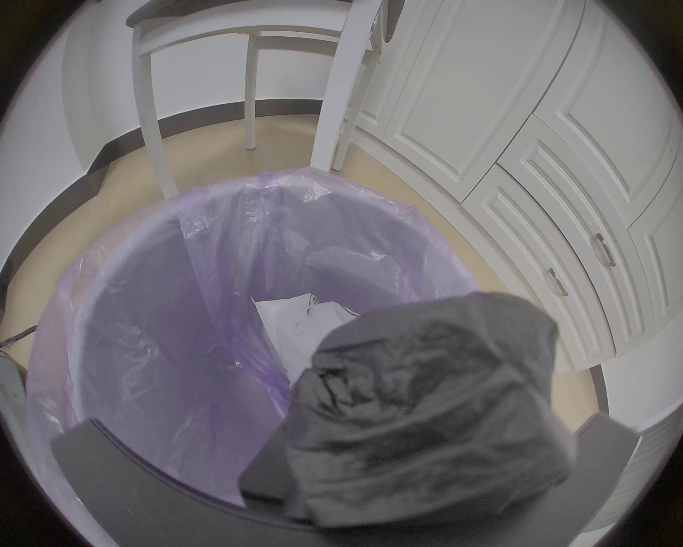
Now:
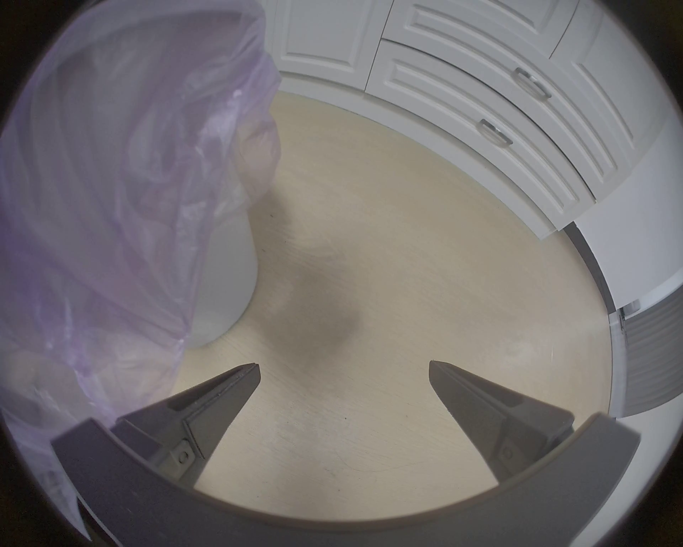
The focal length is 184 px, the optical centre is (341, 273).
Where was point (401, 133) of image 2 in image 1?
[477, 252]
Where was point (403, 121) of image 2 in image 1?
[483, 243]
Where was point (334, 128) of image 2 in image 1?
hidden
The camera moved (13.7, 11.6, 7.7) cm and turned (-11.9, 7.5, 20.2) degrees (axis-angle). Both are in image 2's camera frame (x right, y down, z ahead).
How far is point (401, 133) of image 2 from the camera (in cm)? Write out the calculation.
In image 1: (477, 252)
Lens distortion: too large to triangulate
Depth ≈ 50.0 cm
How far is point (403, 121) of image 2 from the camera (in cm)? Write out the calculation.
In image 1: (483, 243)
Lens distortion: too large to triangulate
Depth ≈ 46.4 cm
